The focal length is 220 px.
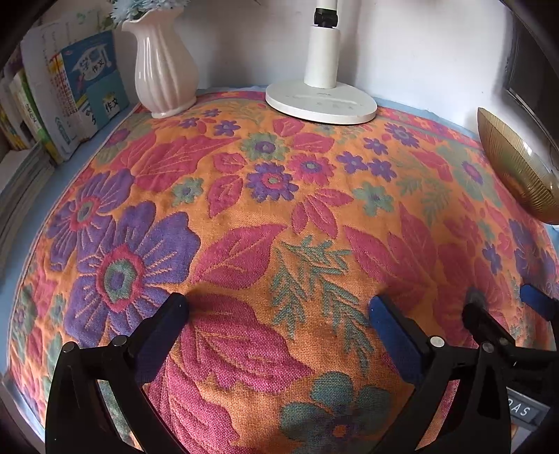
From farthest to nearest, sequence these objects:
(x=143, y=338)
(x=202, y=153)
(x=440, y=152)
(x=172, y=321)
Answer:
(x=440, y=152)
(x=202, y=153)
(x=172, y=321)
(x=143, y=338)

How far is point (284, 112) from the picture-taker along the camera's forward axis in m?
0.225

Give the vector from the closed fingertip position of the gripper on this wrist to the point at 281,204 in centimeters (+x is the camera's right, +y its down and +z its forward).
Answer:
(0.4, -5.5, 1.6)

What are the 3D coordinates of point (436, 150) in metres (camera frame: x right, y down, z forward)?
(0.208, -0.108, 0.207)

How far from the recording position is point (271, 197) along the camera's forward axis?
0.151 m

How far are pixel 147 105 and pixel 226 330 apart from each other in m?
0.308

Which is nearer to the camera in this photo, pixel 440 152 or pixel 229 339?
pixel 229 339

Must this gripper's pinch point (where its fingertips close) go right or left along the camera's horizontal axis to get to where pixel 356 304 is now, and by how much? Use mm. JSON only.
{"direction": "right", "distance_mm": 44}

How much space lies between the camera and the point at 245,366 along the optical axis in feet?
0.293

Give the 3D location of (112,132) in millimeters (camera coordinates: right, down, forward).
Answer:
(-247, -152, 225)

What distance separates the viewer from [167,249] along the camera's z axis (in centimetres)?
12.5

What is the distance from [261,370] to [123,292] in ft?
0.310

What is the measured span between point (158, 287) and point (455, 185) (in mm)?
284

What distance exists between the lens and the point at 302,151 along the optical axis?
184 millimetres

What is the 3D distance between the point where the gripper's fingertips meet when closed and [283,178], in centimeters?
8.4

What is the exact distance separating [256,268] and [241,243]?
2.0 cm

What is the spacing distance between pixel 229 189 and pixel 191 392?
0.445 ft

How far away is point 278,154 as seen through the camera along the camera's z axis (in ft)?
0.592

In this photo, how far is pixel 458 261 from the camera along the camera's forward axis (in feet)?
0.392

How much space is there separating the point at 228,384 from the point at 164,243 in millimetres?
94

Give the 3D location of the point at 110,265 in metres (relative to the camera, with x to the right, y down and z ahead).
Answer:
(-0.114, 0.022, 0.114)

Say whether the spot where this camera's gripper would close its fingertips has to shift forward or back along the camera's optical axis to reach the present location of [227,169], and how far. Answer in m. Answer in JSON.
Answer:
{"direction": "forward", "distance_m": 0.038}

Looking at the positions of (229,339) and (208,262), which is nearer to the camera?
(229,339)

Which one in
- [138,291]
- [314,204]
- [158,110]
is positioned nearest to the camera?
[138,291]

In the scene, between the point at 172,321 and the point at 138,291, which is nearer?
the point at 172,321

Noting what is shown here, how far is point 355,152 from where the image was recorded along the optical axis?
7.37 inches

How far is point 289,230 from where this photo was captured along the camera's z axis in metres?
0.135
